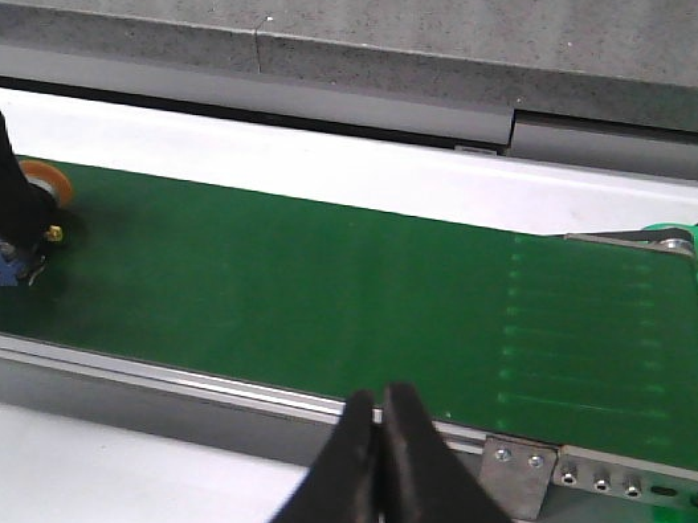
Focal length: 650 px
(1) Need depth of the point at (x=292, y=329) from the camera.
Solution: Roughly 13.9in.
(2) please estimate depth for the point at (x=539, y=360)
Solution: Roughly 13.2in.
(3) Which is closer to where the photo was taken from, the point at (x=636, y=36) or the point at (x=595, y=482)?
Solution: The point at (x=595, y=482).
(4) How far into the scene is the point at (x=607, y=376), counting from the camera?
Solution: Roughly 12.8in.
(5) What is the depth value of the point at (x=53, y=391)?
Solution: Roughly 15.1in.
